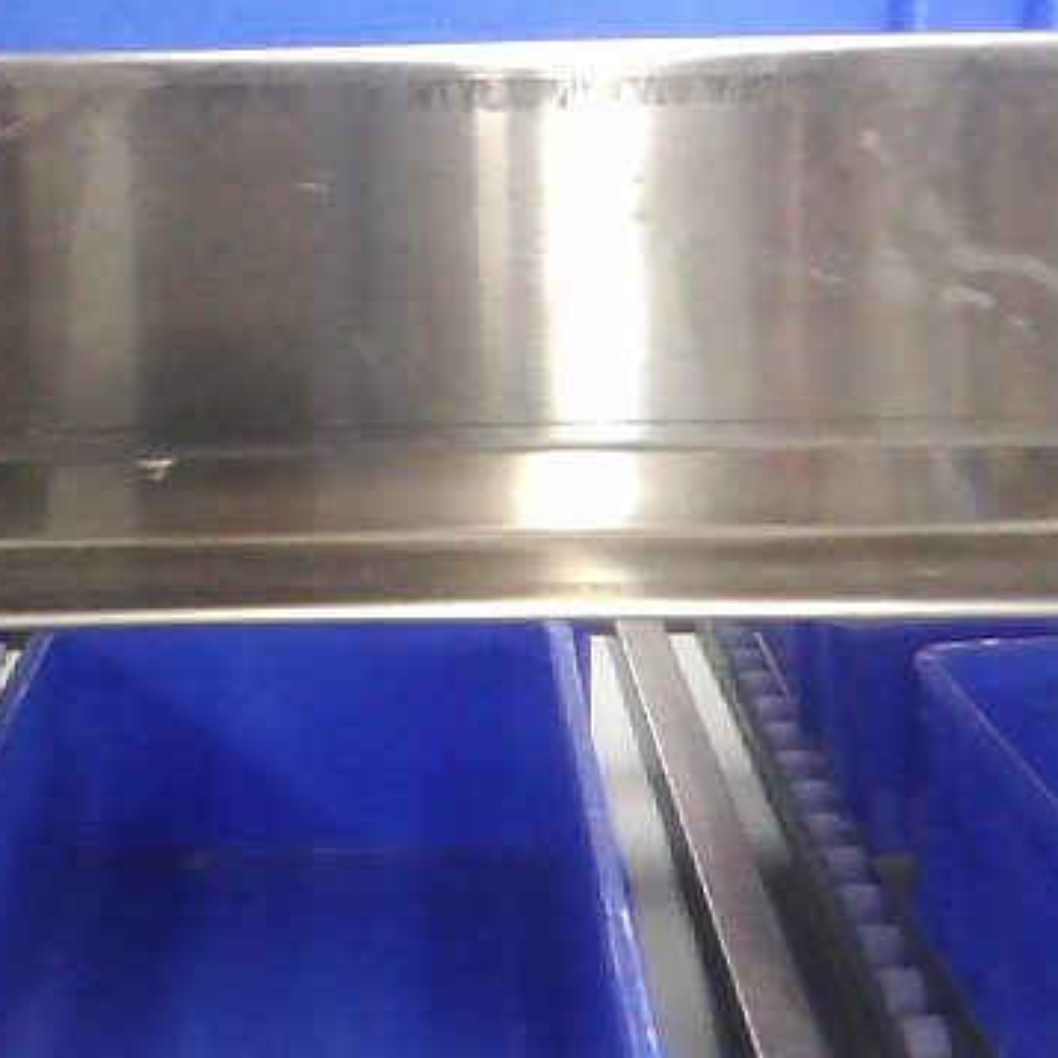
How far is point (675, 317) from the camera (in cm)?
24.5
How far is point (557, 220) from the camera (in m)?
0.241
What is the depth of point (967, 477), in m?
0.284
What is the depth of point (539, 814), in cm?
90.8
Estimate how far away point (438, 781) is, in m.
0.907
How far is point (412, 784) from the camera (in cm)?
90.7
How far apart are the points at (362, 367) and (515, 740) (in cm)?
70.3
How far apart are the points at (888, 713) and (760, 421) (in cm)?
73.5
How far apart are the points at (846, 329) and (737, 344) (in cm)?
1.9
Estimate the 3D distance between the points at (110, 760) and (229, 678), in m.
0.096
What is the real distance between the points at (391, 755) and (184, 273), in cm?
72.0
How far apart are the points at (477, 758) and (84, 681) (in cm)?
24.9
